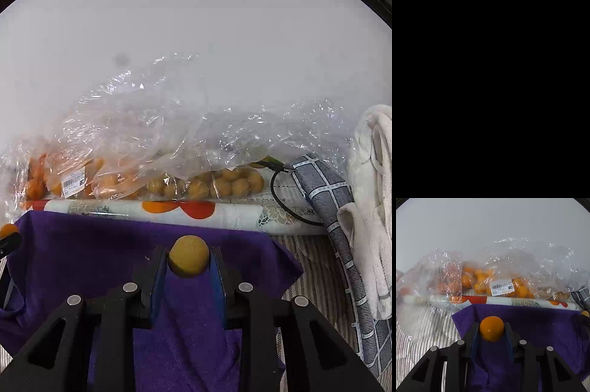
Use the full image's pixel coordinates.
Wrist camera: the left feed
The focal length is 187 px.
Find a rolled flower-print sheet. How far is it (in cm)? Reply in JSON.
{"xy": [214, 214], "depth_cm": 19.1}
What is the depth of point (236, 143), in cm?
17.3
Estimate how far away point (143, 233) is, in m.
0.181
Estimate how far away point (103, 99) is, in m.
0.203
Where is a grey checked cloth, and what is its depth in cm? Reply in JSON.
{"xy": [332, 204], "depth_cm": 15.2}
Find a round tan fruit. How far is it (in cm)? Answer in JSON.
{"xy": [189, 255], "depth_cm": 10.7}
